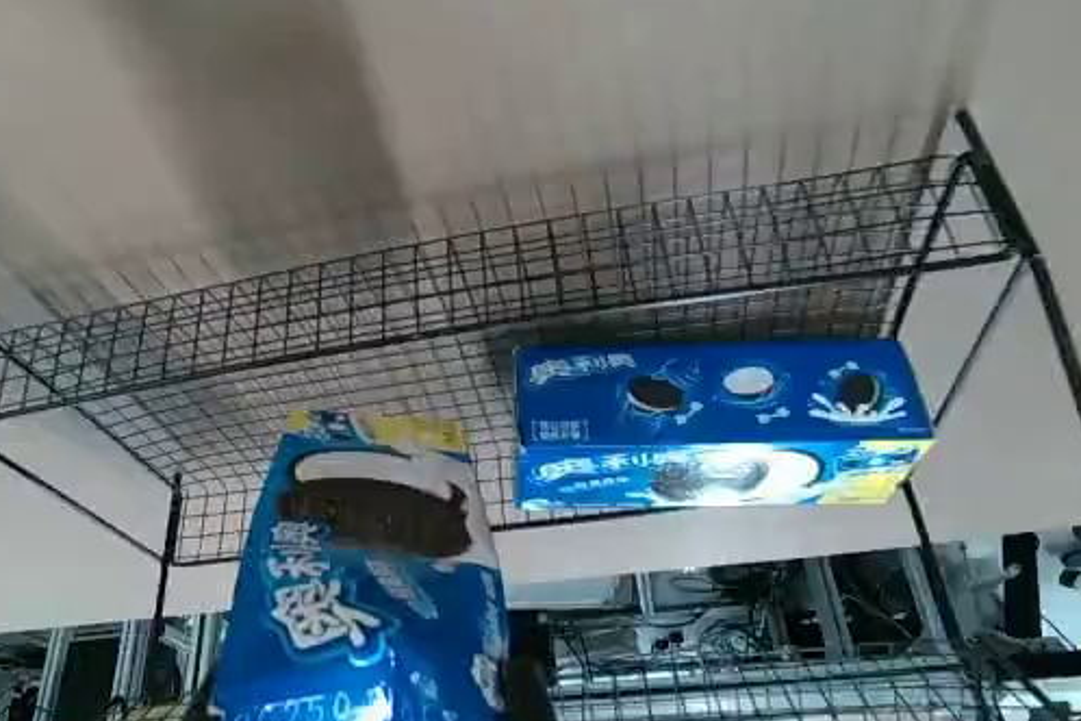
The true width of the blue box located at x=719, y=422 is 3.0 inches.
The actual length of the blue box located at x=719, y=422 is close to 6.7 inches.
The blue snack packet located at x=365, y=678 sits 5.0 inches from the camera.
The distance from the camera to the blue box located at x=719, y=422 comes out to 13.9 inches.
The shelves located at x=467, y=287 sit 14.0 inches from the camera.
